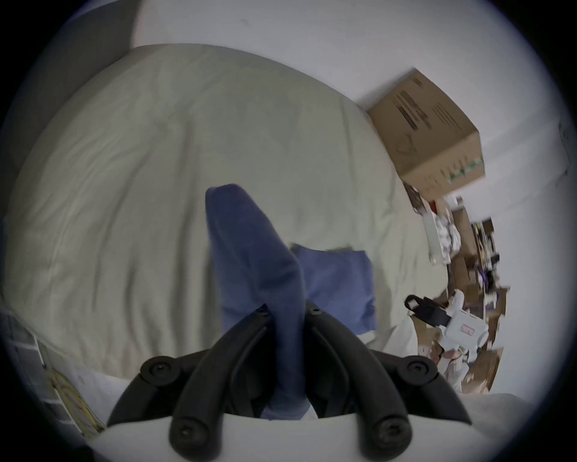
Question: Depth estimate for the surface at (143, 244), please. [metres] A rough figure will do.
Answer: 0.19 metres

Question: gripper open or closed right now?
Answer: Mostly closed, pinching something.

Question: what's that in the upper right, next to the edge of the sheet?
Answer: It's a brown cardboard box with dark printing on it.

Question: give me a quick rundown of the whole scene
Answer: A black gripper is holding a piece of blue fabric over a large surface covered in a pale, wrinkled sheet. A cardboard box sits at the upper right, with a cluttered mix of smaller items below it. The walls around are plain and light coloured.

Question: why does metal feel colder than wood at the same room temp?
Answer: Metal conducts heat away from your skin faster than wood does.

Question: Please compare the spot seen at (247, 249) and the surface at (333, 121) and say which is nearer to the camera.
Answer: the spot seen at (247, 249)

